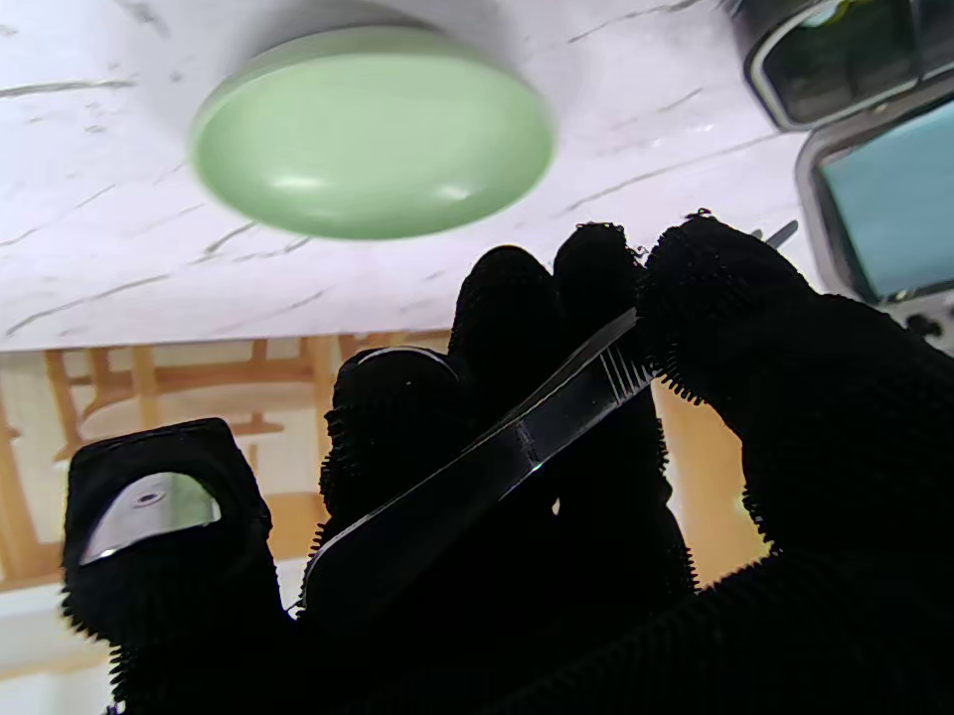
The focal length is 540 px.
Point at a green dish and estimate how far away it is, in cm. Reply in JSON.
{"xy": [372, 137], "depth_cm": 15.9}
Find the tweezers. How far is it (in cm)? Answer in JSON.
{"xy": [390, 547], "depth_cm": 8.7}
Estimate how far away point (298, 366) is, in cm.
45.0
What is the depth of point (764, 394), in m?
0.068
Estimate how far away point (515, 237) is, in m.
0.266
